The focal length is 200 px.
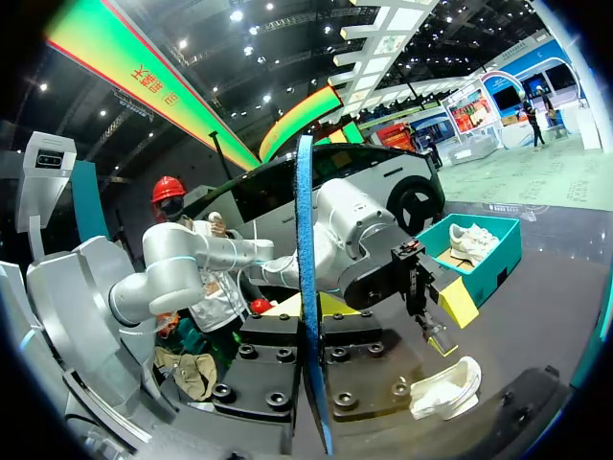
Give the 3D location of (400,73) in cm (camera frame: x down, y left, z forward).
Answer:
(-541.6, -330.5, 547.6)

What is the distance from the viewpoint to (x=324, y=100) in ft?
19.226

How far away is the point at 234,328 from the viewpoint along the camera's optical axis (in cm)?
108.2

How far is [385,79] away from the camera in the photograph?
5.921 metres

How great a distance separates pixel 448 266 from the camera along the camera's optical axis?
43.9 centimetres

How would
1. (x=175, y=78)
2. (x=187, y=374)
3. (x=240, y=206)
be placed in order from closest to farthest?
(x=187, y=374) < (x=240, y=206) < (x=175, y=78)

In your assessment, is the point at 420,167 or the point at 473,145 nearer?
the point at 420,167

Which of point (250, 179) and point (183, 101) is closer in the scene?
point (250, 179)

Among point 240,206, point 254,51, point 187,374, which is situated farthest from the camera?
point 254,51

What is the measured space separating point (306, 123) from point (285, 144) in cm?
95.5

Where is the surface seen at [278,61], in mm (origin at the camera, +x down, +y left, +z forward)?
(-4540, 937, 4455)

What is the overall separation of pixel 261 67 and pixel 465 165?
6.708 meters

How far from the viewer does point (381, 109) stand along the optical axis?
660.7 cm

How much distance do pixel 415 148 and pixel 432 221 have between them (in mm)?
4627

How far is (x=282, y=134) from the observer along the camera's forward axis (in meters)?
6.100

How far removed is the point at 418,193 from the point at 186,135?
679.3 cm

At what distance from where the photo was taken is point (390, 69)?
5554mm

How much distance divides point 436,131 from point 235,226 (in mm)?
7477

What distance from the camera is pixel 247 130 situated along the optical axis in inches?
257.34

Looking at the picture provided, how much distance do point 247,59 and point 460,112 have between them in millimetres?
7236

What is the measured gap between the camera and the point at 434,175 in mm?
2831

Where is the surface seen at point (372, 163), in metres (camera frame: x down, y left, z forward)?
(-0.814, -0.869, 2.723)

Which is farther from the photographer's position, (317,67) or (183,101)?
(317,67)
